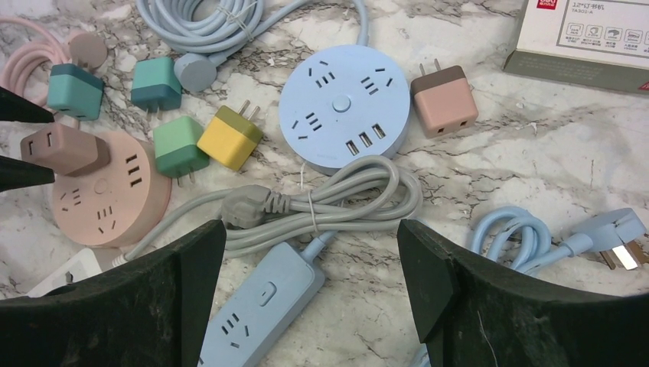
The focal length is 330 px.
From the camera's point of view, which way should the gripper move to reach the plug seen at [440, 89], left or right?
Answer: right
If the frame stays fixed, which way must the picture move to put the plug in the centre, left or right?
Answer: left
